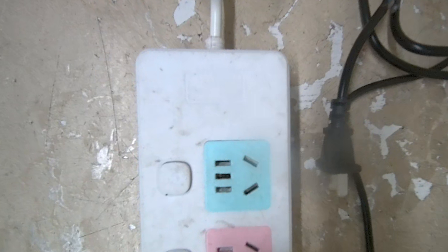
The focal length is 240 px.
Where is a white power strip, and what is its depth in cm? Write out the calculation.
Position in the image: (211, 97)
Edge pixels: (140, 212), (291, 207)
Size in the image = sqrt((291 - 140)**2 + (212 - 207)**2) = 151 px
Physical size ~ 7.6 cm
Depth = focal length * physical size / size in the image = 240 * 7.6 / 151 = 12.1 cm
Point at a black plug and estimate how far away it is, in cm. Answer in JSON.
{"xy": [337, 158], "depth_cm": 13.5}
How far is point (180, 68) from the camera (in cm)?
11.8
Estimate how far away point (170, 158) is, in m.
0.119
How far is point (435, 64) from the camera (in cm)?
16.7
